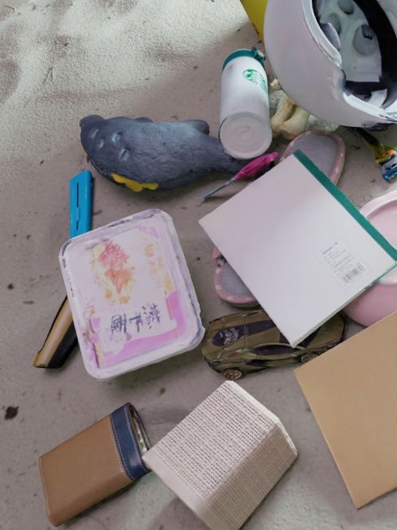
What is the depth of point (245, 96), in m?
0.98
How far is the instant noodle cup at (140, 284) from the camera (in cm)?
85.7
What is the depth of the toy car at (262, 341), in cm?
80.9
